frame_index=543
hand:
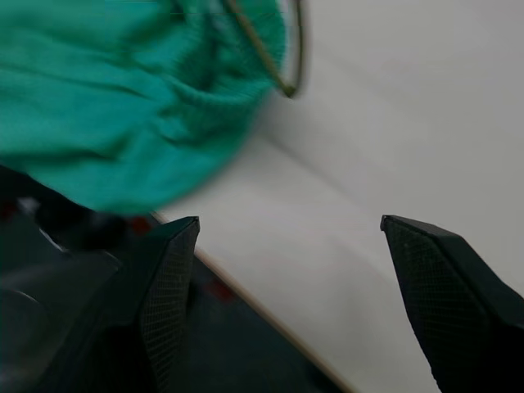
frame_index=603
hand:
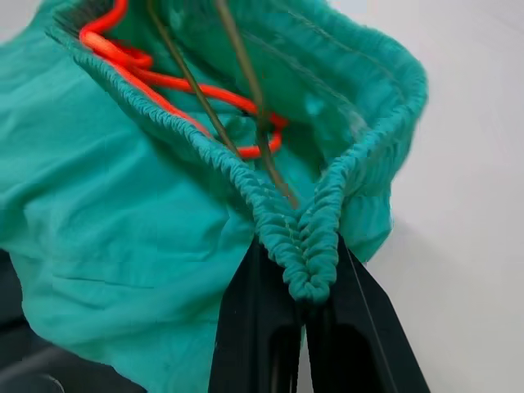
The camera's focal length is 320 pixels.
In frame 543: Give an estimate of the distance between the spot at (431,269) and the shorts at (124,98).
6.7 inches
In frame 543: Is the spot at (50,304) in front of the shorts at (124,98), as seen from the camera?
no
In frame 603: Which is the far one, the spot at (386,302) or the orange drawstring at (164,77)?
the orange drawstring at (164,77)
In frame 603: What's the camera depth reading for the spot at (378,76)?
3.9 inches
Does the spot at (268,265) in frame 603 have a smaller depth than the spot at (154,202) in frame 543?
yes
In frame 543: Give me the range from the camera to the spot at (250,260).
6.3 inches
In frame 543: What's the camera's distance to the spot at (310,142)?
7.1 inches
